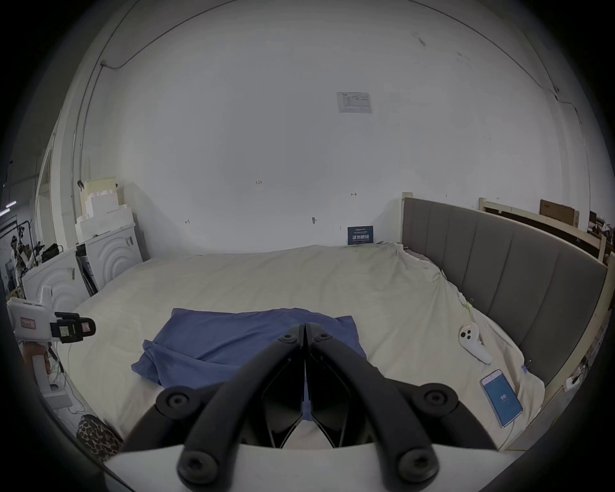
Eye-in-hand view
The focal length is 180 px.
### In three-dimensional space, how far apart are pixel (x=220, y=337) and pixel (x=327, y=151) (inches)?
approximately 43.9 inches

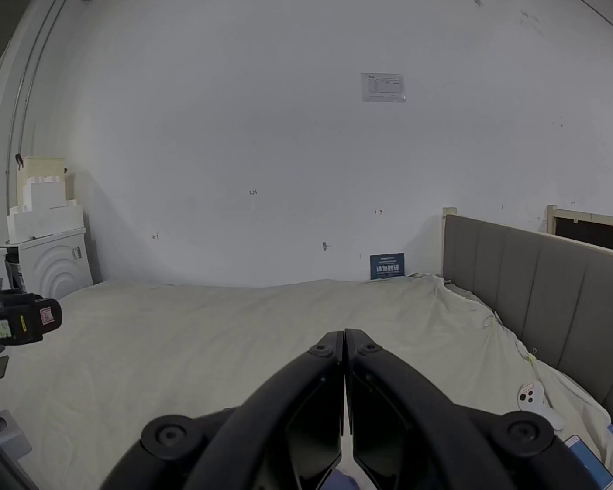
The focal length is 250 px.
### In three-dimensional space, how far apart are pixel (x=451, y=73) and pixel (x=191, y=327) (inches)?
approximately 66.5 inches

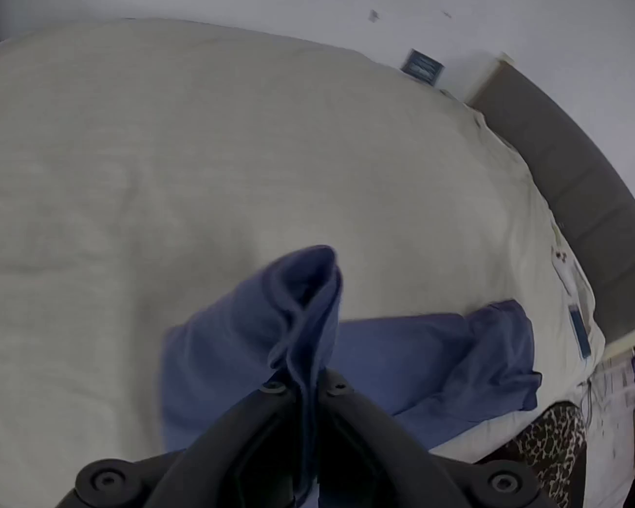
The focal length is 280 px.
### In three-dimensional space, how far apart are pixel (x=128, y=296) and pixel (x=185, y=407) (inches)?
approximately 4.6 inches

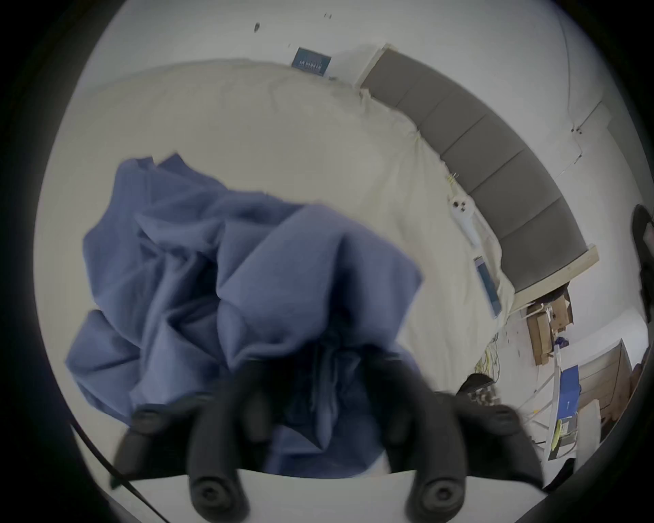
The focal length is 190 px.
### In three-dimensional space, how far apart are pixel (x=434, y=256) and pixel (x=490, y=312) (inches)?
approximately 8.8 inches

